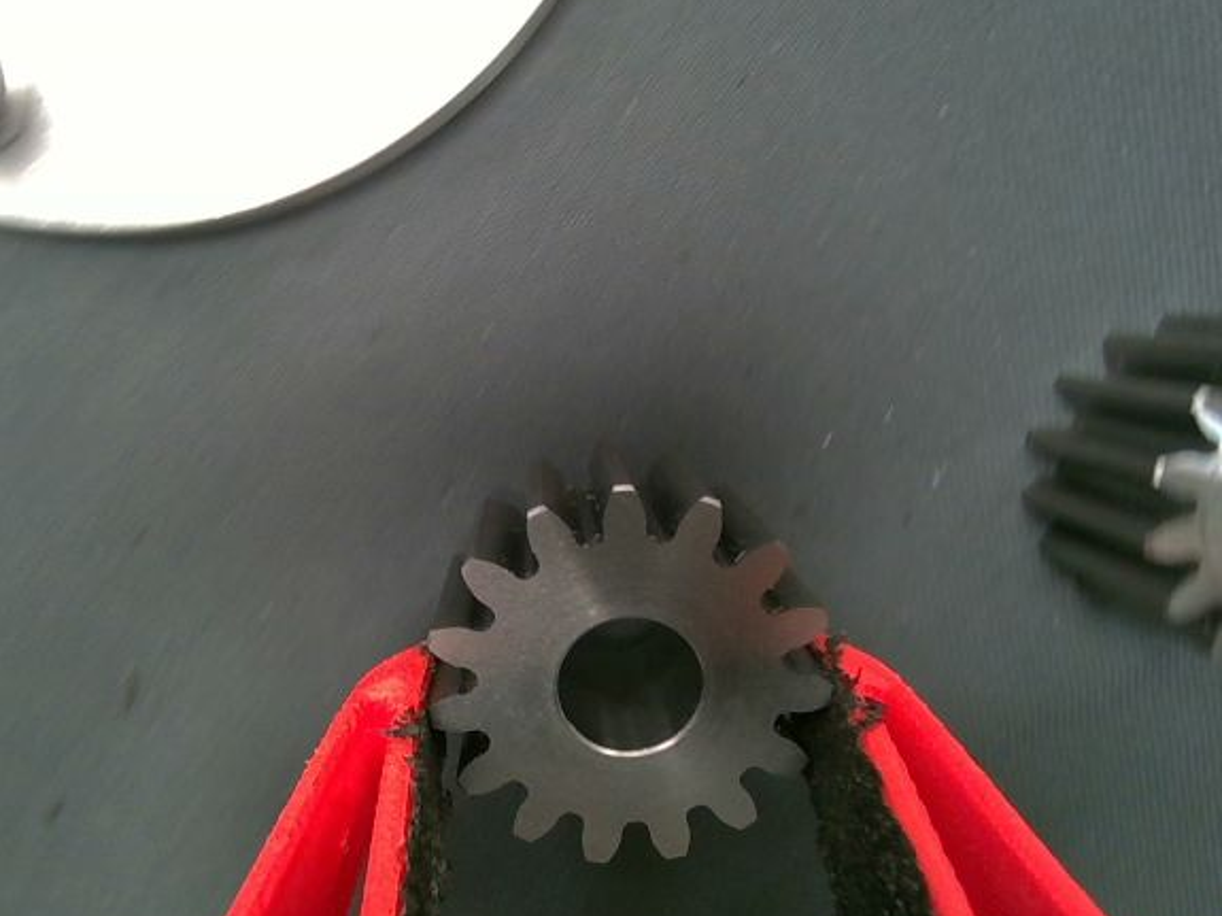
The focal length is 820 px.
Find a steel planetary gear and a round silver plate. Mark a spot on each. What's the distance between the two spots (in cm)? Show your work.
Steel planetary gear: pixel (634, 662), depth ~ 9.3 cm
Round silver plate: pixel (209, 88), depth ~ 9.6 cm
Difference across the image ~ 8.3 cm
Depth difference = 9.6 - 9.3 = 0.3 cm
Distance = sqrt(difference across the image**2 + depth difference**2) = sqrt(8.3**2 + 0.3**2) = 8.3 cm
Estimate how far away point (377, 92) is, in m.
0.096
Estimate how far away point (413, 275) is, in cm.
10.6
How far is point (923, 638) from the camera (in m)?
0.120
